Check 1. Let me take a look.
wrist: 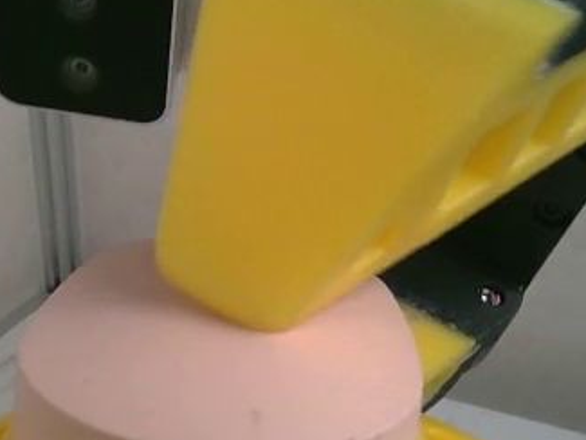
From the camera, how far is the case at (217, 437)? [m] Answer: 0.053 metres
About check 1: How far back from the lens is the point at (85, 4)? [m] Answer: 0.141 metres
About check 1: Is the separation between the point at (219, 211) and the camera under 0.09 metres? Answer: yep
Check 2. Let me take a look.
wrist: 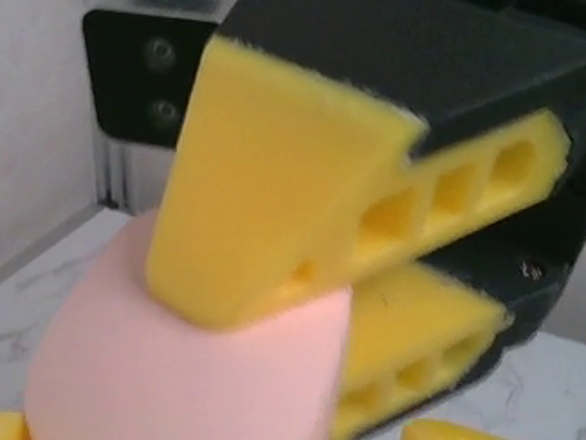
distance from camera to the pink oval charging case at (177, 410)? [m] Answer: 0.085 metres
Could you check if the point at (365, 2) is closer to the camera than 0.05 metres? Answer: nope
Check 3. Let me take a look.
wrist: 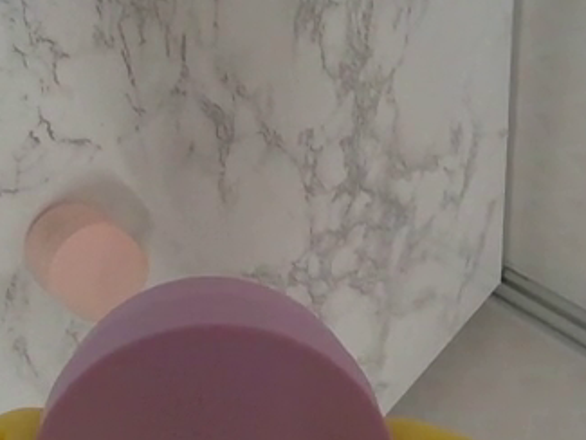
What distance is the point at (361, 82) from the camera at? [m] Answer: 0.412 metres
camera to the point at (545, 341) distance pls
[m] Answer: 0.831 metres
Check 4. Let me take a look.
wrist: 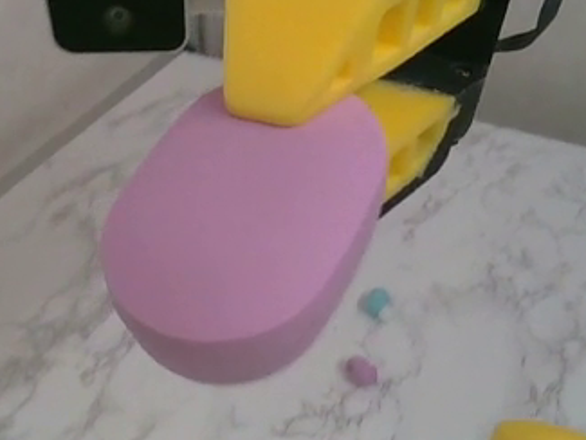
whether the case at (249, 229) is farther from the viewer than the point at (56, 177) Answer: nope
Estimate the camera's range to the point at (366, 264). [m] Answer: 0.559 metres
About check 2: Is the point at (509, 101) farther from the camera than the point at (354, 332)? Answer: nope
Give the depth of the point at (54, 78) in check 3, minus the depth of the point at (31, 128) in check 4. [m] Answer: -0.430 metres
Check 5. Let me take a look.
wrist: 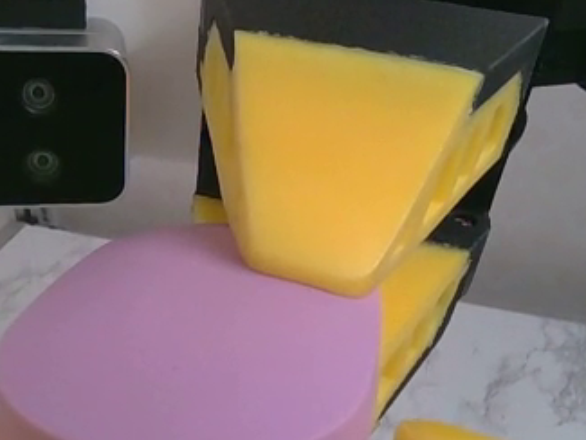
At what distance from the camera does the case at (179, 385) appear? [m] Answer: 0.066 metres
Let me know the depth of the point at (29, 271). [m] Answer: 0.710 metres
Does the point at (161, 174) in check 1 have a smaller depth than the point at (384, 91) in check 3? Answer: nope
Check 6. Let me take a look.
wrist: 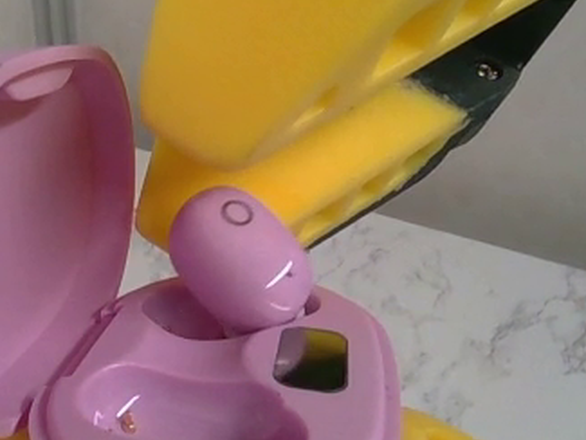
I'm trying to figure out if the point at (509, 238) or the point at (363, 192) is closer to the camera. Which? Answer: the point at (363, 192)
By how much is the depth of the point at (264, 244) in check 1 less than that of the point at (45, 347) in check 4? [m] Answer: 0.421 metres
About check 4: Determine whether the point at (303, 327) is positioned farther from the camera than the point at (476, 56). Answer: nope
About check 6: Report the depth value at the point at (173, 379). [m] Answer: 0.078 metres
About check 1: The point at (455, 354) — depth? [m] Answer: 0.128 metres
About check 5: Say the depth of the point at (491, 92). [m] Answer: 0.103 metres
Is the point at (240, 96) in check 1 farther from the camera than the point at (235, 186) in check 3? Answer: nope
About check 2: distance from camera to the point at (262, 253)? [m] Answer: 0.091 metres
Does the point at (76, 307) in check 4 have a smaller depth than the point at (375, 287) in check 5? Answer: nope
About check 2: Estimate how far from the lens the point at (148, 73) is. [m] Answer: 0.181 metres
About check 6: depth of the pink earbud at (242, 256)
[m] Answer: 0.086 metres
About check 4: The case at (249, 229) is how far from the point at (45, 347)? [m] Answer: 0.419 metres
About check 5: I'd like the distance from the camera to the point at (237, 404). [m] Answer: 0.065 metres
